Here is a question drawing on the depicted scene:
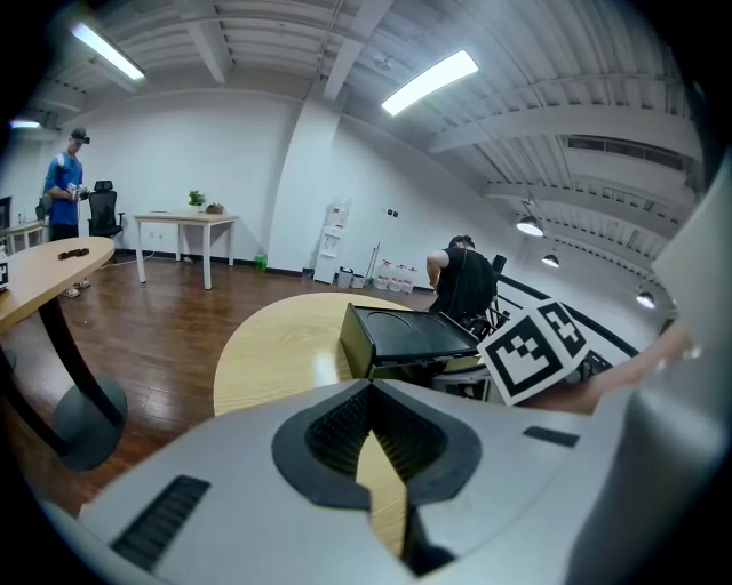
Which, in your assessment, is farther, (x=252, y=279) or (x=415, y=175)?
(x=415, y=175)

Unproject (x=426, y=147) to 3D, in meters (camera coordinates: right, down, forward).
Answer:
(0.994, -2.508, 2.326)

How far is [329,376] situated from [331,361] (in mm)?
34

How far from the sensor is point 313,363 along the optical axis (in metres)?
0.263

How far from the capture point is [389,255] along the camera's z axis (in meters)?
3.078

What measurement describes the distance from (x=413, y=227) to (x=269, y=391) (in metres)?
3.282

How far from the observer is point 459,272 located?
3.429 feet

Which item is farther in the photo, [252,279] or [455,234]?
[455,234]

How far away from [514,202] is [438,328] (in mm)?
5119

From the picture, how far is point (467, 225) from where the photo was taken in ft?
10.932

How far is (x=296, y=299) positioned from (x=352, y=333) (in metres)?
0.245

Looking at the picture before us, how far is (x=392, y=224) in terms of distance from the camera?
2865mm

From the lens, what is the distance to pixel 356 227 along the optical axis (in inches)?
105.36

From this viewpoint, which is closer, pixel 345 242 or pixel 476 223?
pixel 345 242

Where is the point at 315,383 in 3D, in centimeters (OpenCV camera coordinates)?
(-7.6, 12.8, 22.9)

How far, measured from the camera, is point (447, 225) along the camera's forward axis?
10.500 ft

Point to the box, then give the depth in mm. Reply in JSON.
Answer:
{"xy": [406, 337], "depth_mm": 274}

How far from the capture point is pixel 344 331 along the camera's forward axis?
12.60 inches
